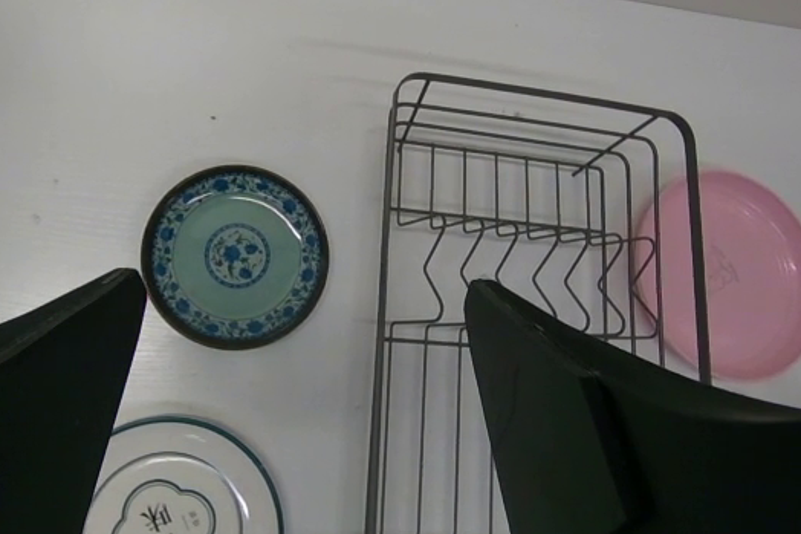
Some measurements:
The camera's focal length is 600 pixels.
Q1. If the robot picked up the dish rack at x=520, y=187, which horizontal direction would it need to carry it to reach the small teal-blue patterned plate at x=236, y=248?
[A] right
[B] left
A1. B

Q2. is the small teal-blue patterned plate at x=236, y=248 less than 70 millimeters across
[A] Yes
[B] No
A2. B

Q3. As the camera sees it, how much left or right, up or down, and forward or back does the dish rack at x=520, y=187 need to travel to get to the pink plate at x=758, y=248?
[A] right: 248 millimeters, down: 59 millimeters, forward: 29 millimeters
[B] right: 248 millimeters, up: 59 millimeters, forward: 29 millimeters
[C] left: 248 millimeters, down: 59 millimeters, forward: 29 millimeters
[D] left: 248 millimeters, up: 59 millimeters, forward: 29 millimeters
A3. A

